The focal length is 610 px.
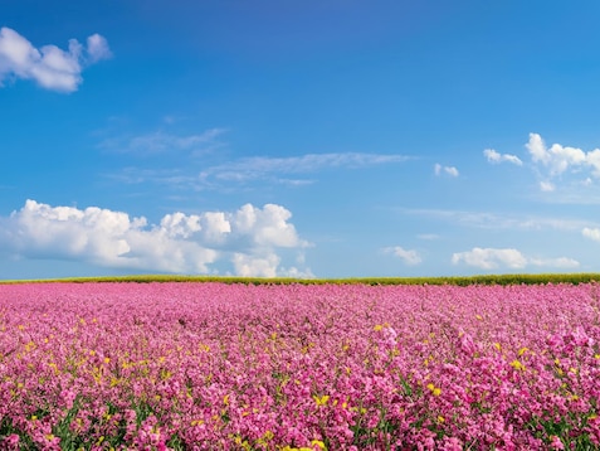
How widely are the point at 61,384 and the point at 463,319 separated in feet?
20.9

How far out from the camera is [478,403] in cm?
480

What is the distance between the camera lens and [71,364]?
7.15 m

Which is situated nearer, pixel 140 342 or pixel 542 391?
pixel 542 391

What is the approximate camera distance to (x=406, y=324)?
9.44 m

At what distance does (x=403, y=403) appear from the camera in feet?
15.5

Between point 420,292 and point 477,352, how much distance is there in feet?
37.6

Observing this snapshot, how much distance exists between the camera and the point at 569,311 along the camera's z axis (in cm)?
1062

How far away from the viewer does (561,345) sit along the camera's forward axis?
18.5ft

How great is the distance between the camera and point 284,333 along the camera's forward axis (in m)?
10.3

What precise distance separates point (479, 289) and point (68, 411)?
14230mm

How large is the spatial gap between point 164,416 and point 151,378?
0.70m

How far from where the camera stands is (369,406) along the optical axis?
470 centimetres

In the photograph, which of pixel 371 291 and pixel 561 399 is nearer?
pixel 561 399

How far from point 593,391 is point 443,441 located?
111 centimetres

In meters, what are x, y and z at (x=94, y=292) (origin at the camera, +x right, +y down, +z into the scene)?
(-7.40, 2.43, 21.73)

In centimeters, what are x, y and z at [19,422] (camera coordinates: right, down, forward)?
(-228, 160, 488)

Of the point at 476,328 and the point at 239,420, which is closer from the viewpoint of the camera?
the point at 239,420

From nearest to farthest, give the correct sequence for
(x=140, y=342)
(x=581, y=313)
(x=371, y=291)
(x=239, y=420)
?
(x=239, y=420)
(x=140, y=342)
(x=581, y=313)
(x=371, y=291)

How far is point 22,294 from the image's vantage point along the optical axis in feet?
67.3

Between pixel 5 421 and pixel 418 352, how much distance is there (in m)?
4.18

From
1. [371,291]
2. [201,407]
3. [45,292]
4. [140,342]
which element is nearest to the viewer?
[201,407]

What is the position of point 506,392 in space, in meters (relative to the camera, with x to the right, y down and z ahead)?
(1.53, 1.24, 4.53)
